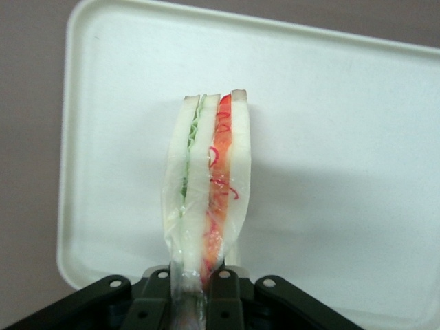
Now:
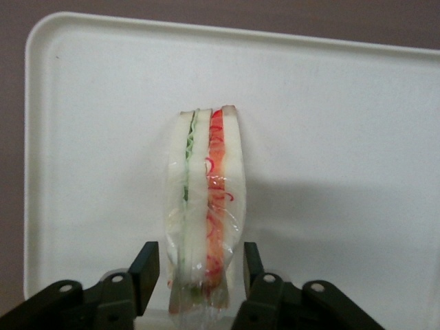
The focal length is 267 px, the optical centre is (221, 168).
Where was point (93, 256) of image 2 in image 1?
[123, 232]
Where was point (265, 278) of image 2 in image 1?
on the gripper
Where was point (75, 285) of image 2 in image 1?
on the gripper
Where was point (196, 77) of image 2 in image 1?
[231, 65]
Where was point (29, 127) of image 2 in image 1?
[68, 105]
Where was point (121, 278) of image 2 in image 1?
on the gripper
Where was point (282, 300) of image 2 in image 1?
on the gripper
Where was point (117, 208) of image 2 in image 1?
[147, 188]
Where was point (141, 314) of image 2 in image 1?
on the gripper
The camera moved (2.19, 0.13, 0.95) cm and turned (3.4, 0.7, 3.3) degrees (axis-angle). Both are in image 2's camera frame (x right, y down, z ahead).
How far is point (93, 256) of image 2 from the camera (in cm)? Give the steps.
Match in image 1: (123, 232)
Lens distortion: small
Corrected for the turn = (123, 232) rotated by (-3.4, -0.7, -3.3) degrees = (122, 255)
Shift in x = 122 − 93 = 29 px
Pixels from centre = 122 − 221 = -99 px
Depth = (focal length × move right − pixels from centre × move ahead) ÷ shift = (267 × 2.19 − (-99) × 0.95) ÷ 29 = (584.73 − (-94.05)) ÷ 29 = 678.78 ÷ 29 = 23.4 cm
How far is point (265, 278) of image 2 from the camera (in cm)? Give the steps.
Match in image 1: it moves with the camera, so can't triangulate
Depth by eye ≈ 11.3 cm
